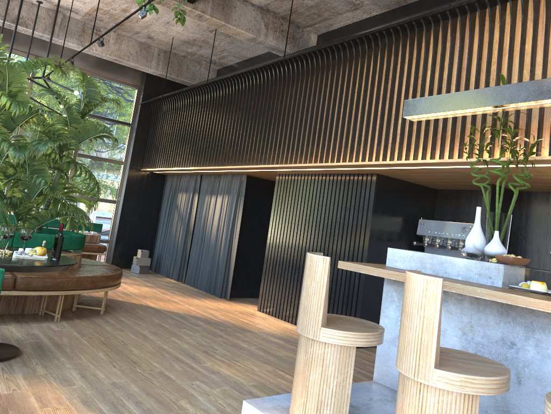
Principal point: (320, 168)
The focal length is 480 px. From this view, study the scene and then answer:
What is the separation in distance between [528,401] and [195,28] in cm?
748

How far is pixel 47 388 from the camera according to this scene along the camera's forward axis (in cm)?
317

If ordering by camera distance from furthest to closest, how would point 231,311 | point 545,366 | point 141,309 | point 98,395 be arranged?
1. point 231,311
2. point 141,309
3. point 98,395
4. point 545,366

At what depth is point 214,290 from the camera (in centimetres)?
790

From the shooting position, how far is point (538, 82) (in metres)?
3.24

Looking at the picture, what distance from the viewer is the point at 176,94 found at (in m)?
9.10

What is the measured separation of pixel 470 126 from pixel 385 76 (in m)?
1.28

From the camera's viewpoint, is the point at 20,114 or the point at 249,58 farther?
the point at 249,58

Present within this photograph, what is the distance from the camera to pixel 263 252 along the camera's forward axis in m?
8.26

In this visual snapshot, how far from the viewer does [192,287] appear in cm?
840

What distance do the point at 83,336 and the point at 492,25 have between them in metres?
4.73

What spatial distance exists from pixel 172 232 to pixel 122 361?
18.6 feet

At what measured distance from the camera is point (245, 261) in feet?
26.3

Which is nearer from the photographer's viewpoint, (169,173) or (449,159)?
(449,159)

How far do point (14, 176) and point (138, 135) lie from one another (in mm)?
4415

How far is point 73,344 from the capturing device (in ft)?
13.8

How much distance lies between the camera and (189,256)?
8784mm

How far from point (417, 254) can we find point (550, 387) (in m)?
1.25

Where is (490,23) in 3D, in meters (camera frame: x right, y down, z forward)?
(1.52, -1.30, 4.29)

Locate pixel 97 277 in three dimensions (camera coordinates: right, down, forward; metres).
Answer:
(-2.44, 1.18, 5.21)

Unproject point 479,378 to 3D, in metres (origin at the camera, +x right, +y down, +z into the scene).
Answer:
(0.71, 0.93, 2.13)

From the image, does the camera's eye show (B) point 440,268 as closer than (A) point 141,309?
Yes

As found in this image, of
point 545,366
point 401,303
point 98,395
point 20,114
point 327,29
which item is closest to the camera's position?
point 545,366
